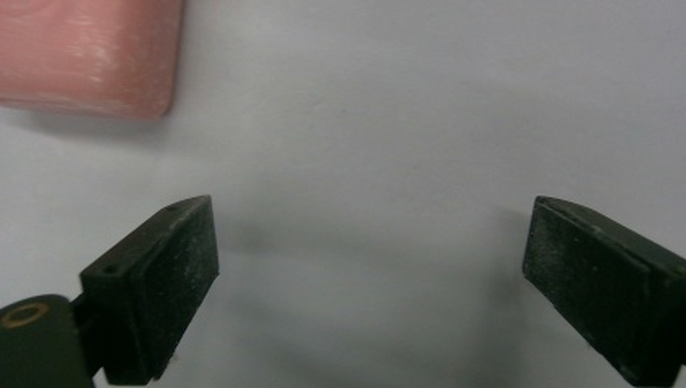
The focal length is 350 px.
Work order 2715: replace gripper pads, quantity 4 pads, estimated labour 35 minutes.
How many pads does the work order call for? The work order calls for 4 pads.
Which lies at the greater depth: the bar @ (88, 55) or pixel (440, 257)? pixel (440, 257)
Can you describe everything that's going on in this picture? Two dark gripper jaws reach in from the lower left and the right, with an empty gap between them. A smooth pink block with rounded corners, perhaps a bar of soap, is partly cut off at the top left. The rest of the view is a pale surface with faint, blurry shadows.
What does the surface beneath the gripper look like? It's a plain, pale grey or whitish surface with soft shadows across it.
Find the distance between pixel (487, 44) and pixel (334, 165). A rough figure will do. 2 inches
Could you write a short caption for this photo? A gripper's two dark jaws stand open over a pale surface, with a pink block at the upper left.
